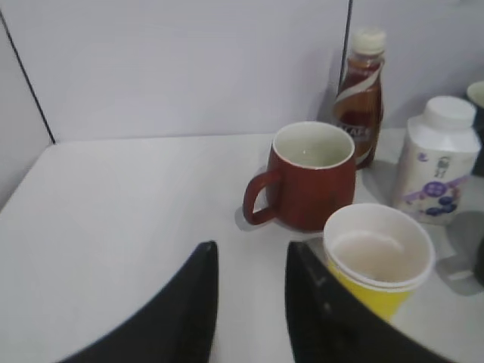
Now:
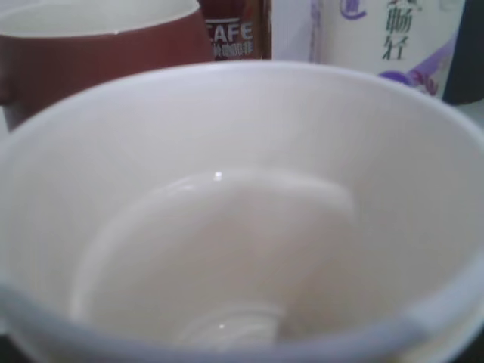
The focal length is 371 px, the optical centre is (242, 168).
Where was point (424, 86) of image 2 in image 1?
[453, 189]
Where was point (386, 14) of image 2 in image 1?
[437, 162]
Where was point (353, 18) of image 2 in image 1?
[422, 161]
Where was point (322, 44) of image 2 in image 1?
[407, 164]
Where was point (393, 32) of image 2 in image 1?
[440, 168]
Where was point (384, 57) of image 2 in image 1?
[435, 176]
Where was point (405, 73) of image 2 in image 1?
[444, 183]
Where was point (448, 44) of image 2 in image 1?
[465, 174]
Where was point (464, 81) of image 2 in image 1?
out of view
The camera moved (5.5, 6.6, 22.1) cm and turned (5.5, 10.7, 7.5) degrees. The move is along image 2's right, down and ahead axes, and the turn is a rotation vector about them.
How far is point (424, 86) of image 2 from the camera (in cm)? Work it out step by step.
In image 1: (453, 189)
Lens distortion: small
With the camera's turn undone = (453, 189) rotated by (-5.5, -10.7, -7.5) degrees = (373, 200)
Disparity in y = 200 - 86 = 114 px
Pixels from centre = 200 - 168 = 32 px
Depth = (focal length · move down - pixels from centre · move ahead) / disparity = (371 · 6.6 - 32 · 22.1) / 114 = (2448.6 - 707.2) / 114 = 1741.4 / 114 = 15.3 cm
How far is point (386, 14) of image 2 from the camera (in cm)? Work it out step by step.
In image 1: (437, 162)
Lens distortion: small
With the camera's turn undone = (437, 162) rotated by (-5.5, -10.7, -7.5) degrees = (356, 178)
Disparity in y = 178 - 14 = 164 px
Pixels from centre = 178 - 168 = 10 px
Depth = (focal length · move down - pixels from centre · move ahead) / disparity = (371 · 6.6 - 10 · 22.1) / 164 = (2448.6 - 221) / 164 = 2227.6 / 164 = 13.6 cm
